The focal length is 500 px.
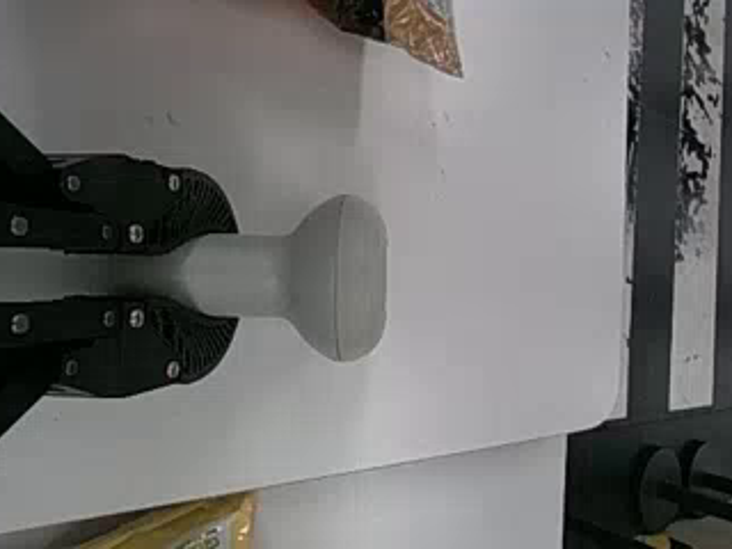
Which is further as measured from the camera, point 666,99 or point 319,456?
point 666,99

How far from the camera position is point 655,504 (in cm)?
182.4

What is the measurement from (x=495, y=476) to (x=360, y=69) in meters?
0.31

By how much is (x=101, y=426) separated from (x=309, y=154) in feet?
0.53

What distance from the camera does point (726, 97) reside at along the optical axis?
2272mm

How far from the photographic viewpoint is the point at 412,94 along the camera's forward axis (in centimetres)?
30.4

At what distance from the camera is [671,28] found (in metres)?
1.98

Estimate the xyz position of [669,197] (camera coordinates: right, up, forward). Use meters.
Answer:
(1.237, 0.313, 1.960)

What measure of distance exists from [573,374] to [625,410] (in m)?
1.66

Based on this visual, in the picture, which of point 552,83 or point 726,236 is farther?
point 726,236

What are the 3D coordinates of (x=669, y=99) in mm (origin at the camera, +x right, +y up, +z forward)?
(1247, 722, 1970)

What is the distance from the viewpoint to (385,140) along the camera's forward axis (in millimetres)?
292

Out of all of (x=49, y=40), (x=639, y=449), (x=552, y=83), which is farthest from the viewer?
(x=639, y=449)

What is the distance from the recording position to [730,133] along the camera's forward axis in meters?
2.29

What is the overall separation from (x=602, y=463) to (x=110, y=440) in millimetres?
1857

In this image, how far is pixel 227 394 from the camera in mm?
241

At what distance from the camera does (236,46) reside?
0.804ft

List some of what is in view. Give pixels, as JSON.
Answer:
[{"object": "scanner", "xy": [339, 277]}]
